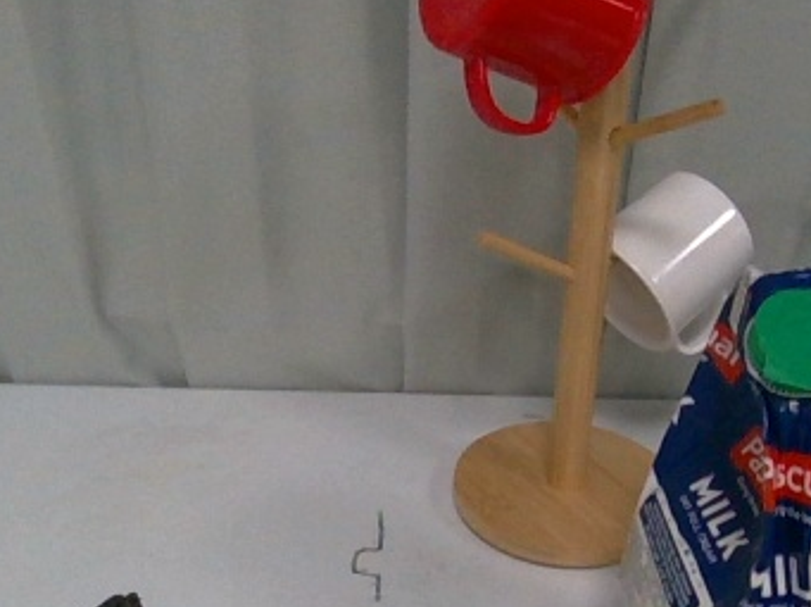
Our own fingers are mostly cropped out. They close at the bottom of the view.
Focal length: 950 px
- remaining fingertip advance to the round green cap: 17.4 cm
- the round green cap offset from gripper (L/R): 10.0 cm to the right
